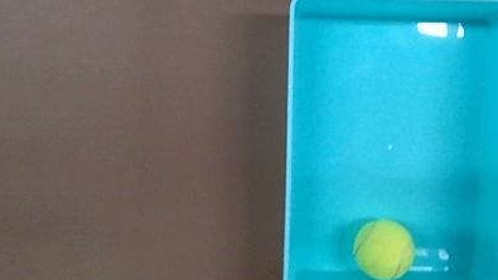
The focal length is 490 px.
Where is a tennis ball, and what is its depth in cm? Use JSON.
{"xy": [383, 241], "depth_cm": 53.2}
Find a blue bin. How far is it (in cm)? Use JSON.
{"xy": [415, 90], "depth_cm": 55.6}
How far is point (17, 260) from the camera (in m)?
0.573
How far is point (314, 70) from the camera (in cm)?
55.2
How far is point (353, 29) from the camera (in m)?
0.548
